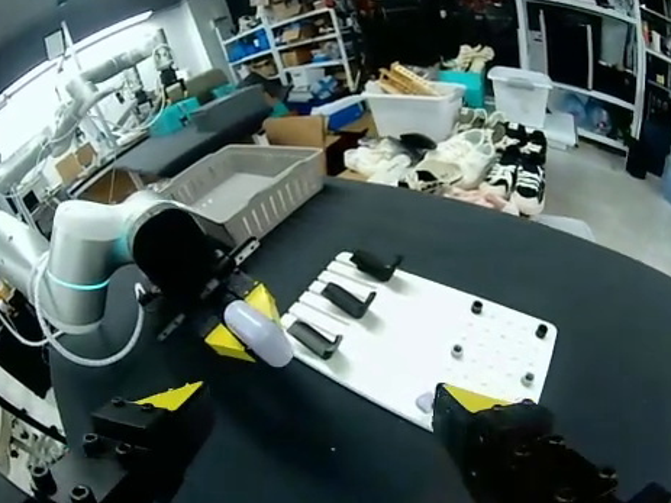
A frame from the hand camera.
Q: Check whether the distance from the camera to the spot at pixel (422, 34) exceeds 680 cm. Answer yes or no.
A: No
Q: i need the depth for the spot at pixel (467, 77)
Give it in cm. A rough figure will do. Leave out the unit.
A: 120
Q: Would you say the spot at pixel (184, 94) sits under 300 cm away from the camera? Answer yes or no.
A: Yes
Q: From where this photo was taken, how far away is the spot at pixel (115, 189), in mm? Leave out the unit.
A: 2339
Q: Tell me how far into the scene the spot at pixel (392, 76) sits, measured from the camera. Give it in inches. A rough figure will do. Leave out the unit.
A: 49
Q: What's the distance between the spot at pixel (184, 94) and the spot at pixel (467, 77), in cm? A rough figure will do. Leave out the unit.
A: 138
